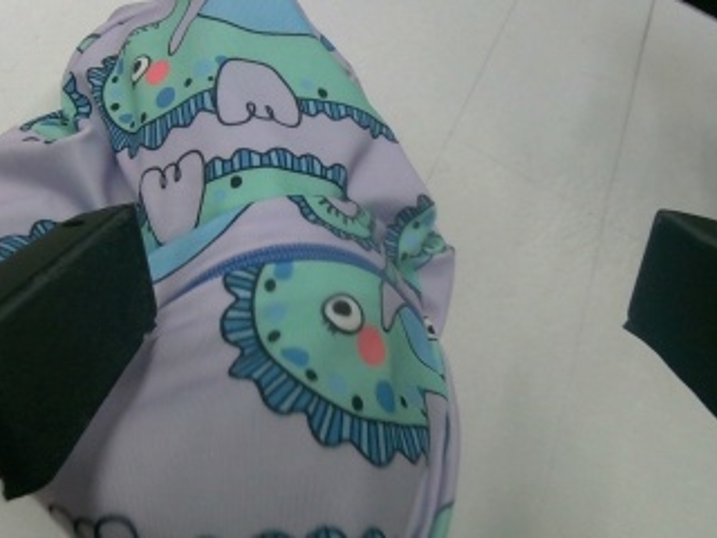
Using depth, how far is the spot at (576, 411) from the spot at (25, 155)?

Going straight from the spot at (576, 411) to the spot at (25, 155) covers 21.6 centimetres.

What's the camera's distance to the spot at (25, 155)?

In this image, the depth of the spot at (25, 155) is roughly 13.9 centimetres.

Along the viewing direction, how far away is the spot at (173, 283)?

From the lens, the spot at (173, 283) is about 10.3 centimetres away.

